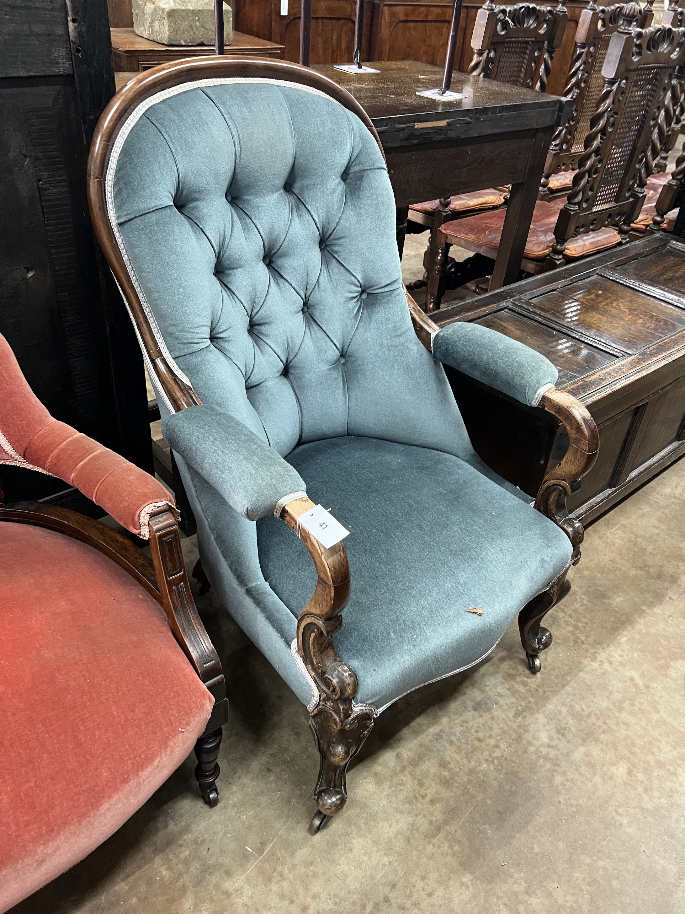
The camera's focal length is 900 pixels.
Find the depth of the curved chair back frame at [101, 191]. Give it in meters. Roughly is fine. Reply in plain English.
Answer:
It's 1.4 meters away.
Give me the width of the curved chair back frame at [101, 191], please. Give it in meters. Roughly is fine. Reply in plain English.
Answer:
Best guess: 0.5 meters.
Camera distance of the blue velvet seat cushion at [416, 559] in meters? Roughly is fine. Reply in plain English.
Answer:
Approximately 1.5 meters.
